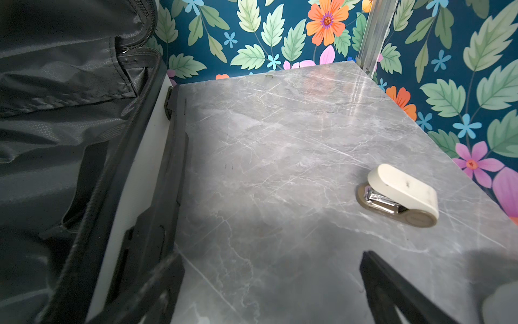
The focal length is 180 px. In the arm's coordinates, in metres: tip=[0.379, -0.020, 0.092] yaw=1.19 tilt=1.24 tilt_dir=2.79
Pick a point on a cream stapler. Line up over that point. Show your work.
Cream stapler: pixel (401, 193)
Spot straight below the gripper: (276, 292)
Offset right in the image ≈ 0.113 m
Offset up in the image ≈ 0.058 m
Image right, in the arm's axes = (cos(yaw), sin(yaw)) = (cos(1.19), sin(1.19)) = (0.372, 0.928)
Image up, in the arm's axes = (-sin(yaw), cos(yaw)) = (-0.928, 0.372)
Move = offset right · image right + offset up · image up = 0.113 · (0.372, 0.928) + 0.058 · (-0.928, 0.372) = (-0.012, 0.126) m
Target = tip + move = (0.379, -0.020) + (-0.012, 0.126) = (0.367, 0.106) m
Distance to move = √((-0.012)² + 0.126²) = 0.127 m
Lined up before the move (within 0.02 m)? 0.127 ≥ 0.02, so no
